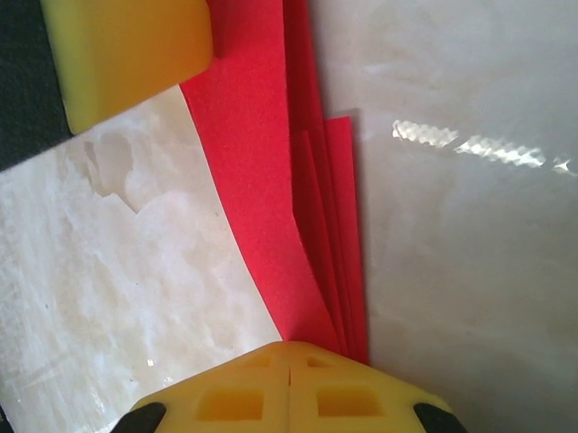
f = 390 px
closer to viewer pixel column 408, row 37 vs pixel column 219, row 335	Pixel column 408, row 37
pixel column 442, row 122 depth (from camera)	7 centimeters
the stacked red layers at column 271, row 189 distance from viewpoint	9 centimeters
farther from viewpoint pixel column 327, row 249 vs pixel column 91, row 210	Pixel column 91, row 210
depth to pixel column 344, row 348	8 centimeters
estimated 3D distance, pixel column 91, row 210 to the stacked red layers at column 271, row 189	11 centimeters
